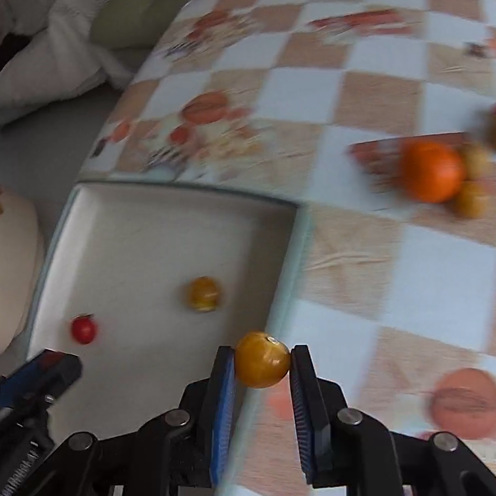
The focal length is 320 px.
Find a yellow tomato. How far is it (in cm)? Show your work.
Location: (262, 360)
Edges: (262, 331), (262, 388)
Span in the image = 388 − 331 = 57 px
Actual span ≈ 2.1 cm
Distance from the camera = focal length × actual span / span in the image = 320 × 2.1 / 57 = 11.8 cm
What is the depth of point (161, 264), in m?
0.226
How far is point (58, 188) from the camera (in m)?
1.228
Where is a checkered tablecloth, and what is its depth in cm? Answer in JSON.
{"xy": [425, 296], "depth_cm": 16.6}
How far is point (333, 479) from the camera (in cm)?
6.3
